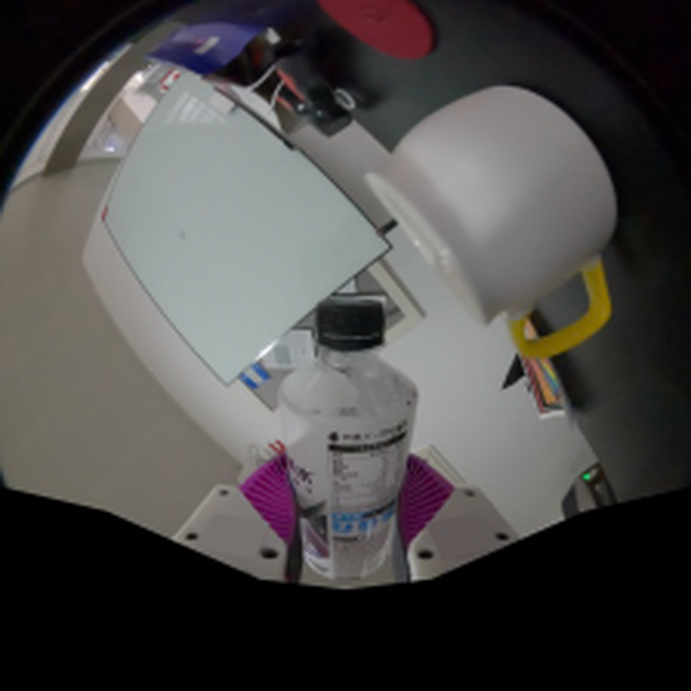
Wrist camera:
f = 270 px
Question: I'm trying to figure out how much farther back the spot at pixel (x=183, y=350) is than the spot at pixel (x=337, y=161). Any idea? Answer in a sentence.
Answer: The range offset of the spot at pixel (x=183, y=350) beyond the spot at pixel (x=337, y=161) is 0.539 m.

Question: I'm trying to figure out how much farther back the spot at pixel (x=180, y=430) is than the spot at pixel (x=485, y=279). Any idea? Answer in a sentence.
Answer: The range offset of the spot at pixel (x=180, y=430) beyond the spot at pixel (x=485, y=279) is 1.529 m.

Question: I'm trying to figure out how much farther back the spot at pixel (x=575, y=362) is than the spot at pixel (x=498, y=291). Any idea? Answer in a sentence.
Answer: The range offset of the spot at pixel (x=575, y=362) beyond the spot at pixel (x=498, y=291) is 0.125 m.

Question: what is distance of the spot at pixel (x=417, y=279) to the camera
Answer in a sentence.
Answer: Measured from the camera, the spot at pixel (x=417, y=279) is 1.135 m away.

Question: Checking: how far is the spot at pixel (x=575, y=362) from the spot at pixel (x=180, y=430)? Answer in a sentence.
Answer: The segment joining the spot at pixel (x=575, y=362) and the spot at pixel (x=180, y=430) has a length of 2.083 m.

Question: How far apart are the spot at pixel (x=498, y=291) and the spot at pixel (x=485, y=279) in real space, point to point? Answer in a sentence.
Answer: The vector from the spot at pixel (x=498, y=291) to the spot at pixel (x=485, y=279) has a length of 0.007 m.

